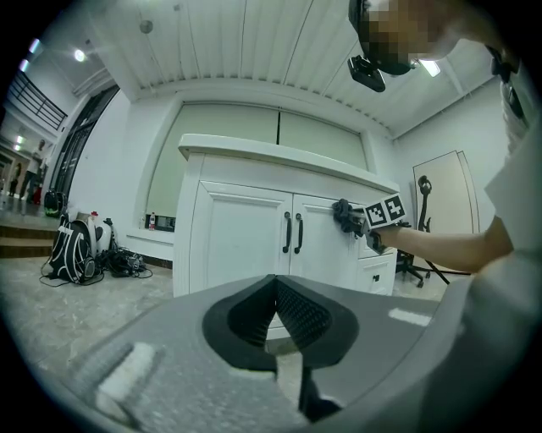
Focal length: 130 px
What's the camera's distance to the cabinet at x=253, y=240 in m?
About 0.352 m.

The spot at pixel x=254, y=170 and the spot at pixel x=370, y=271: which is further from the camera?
The spot at pixel x=370, y=271, I'd say.

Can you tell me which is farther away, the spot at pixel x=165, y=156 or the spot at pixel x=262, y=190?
Farther: the spot at pixel x=165, y=156

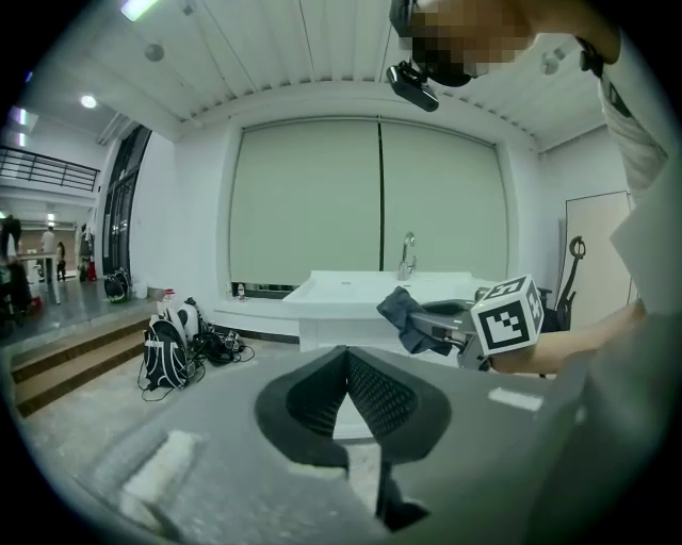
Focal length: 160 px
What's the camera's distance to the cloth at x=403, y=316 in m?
About 0.260 m.

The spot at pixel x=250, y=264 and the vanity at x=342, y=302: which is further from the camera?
The spot at pixel x=250, y=264, I'd say.

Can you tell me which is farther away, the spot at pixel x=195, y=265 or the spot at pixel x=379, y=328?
Farther: the spot at pixel x=195, y=265

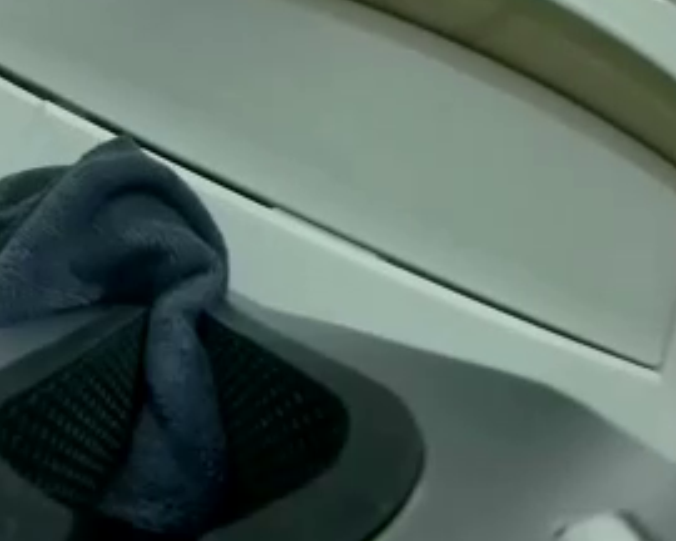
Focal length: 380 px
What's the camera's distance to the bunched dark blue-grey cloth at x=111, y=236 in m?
About 0.089 m.

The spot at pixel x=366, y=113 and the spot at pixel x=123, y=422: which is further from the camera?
The spot at pixel x=366, y=113, I'd say.

